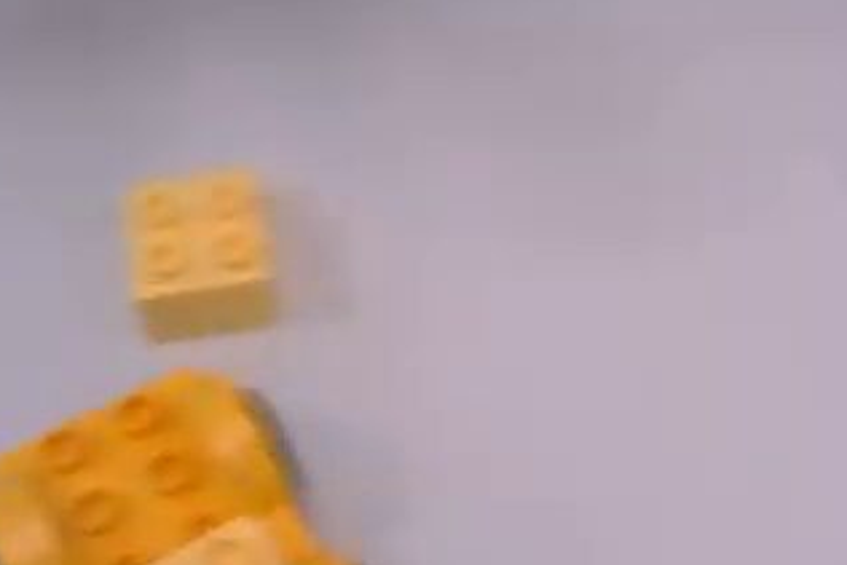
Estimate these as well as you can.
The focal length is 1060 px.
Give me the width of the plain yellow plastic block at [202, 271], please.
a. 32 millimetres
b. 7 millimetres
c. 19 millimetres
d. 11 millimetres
a
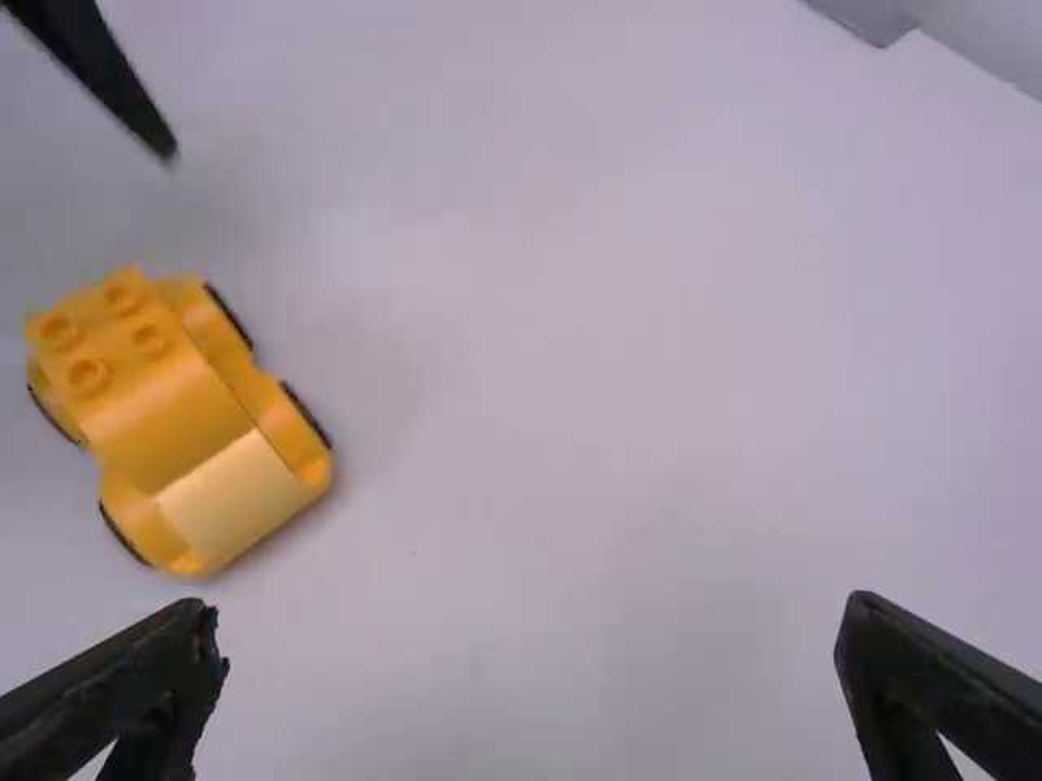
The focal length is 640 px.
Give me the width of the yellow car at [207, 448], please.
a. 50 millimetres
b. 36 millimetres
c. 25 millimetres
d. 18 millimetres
a
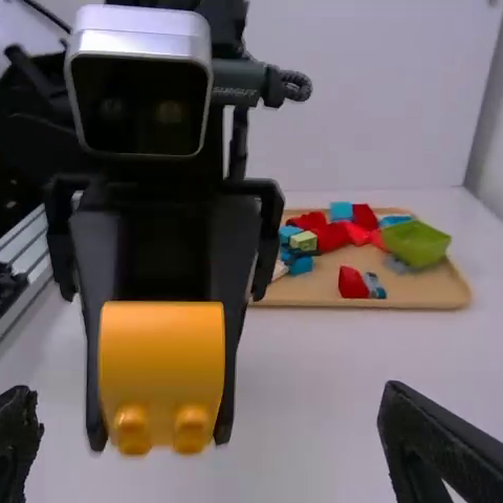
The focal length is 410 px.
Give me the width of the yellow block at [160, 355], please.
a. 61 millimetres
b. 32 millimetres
b
